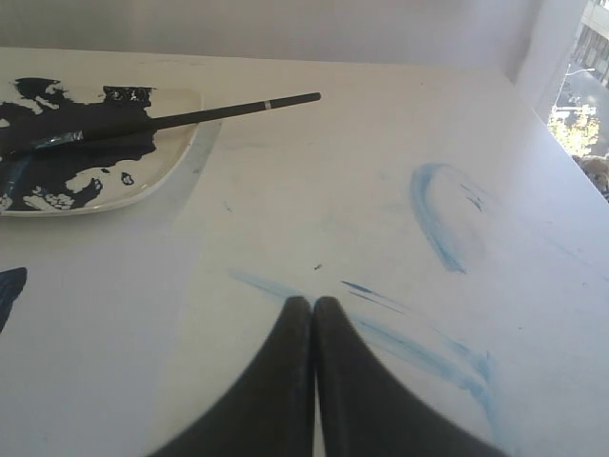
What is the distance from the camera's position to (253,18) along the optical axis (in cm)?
71.3

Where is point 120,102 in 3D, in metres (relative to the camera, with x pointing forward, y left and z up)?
(0.542, 0.210, 0.121)

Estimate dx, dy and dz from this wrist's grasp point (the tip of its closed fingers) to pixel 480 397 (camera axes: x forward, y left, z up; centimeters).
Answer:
(14.6, -9.8, -7.3)

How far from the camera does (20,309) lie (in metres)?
0.306

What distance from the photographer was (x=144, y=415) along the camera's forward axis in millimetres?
251

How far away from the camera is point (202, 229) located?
377mm

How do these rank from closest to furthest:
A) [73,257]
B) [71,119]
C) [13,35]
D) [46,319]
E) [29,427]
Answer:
[29,427], [46,319], [73,257], [71,119], [13,35]

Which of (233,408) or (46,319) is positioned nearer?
(233,408)

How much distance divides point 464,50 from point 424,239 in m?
0.464

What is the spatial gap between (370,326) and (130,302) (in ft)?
0.523

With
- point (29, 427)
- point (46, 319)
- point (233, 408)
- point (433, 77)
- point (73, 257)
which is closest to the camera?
point (233, 408)

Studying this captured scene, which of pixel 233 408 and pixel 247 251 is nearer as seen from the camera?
pixel 233 408

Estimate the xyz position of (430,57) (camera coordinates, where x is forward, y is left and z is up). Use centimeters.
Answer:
(73.4, -19.7, 23.4)

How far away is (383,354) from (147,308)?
155mm

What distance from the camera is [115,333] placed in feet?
0.962

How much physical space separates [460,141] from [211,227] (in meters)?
0.293

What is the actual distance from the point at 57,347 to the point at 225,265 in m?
0.116

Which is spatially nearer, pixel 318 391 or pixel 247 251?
pixel 318 391

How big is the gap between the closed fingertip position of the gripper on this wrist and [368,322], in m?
0.195

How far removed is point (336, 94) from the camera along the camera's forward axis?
0.606m

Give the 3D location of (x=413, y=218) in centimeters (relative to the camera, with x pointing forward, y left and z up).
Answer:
(39.9, -9.3, -0.9)

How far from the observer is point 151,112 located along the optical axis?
1.728ft

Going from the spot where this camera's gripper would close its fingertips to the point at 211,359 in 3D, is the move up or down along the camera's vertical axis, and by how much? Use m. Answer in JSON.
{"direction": "down", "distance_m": 0.056}

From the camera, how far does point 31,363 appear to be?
0.900 feet

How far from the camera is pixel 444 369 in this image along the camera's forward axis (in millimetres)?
280

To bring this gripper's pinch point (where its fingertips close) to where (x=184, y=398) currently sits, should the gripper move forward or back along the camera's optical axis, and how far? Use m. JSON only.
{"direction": "forward", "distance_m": 0.139}

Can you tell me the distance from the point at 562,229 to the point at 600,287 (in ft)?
0.213
